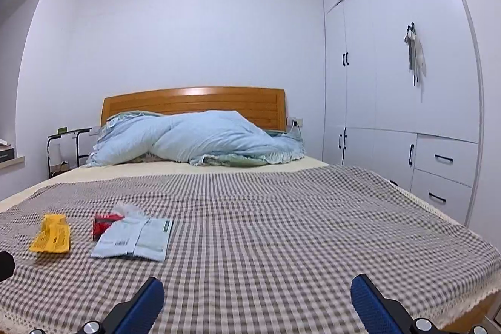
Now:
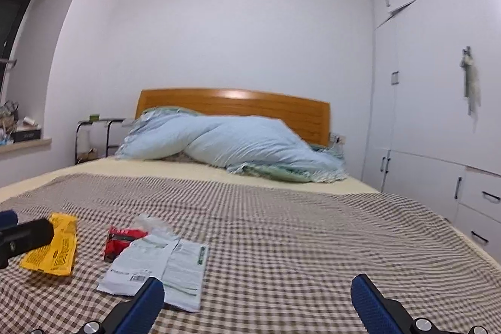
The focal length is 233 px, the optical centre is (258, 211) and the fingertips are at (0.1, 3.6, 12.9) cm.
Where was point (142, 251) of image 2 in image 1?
[121, 228]
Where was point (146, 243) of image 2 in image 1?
[123, 223]
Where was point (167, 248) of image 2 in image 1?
[140, 223]
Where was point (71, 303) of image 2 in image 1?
[72, 268]
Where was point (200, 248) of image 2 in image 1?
[166, 221]
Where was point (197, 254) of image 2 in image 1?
[163, 225]
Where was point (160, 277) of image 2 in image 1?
[136, 242]
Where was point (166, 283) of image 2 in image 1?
[140, 245]
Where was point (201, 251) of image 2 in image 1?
[166, 223]
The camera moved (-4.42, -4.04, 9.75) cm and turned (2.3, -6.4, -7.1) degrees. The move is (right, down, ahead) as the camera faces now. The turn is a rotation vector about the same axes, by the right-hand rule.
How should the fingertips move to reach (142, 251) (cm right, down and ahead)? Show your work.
Same point in image 1: (121, 228)
Lens distortion: too large to triangulate
Estimated depth ~ 29.4 cm
Right of the camera ~ -16.3 cm
Down from the camera ~ 5.7 cm
From the fingertips = (right, down, depth) - fingertips = (-16.3, 5.7, 29.4) - (0.1, 3.6, 12.9) = (-16.4, 2.1, 16.5) cm
Between the fingers? no
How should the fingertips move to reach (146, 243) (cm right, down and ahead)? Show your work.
Same point in image 1: (123, 223)
Lens distortion: too large to triangulate
Estimated depth ~ 32.2 cm
Right of the camera ~ -17.1 cm
Down from the camera ~ 4.9 cm
From the fingertips = (right, down, depth) - fingertips = (-17.1, 4.9, 32.2) - (0.1, 3.6, 12.9) = (-17.2, 1.3, 19.3) cm
Between the fingers? no
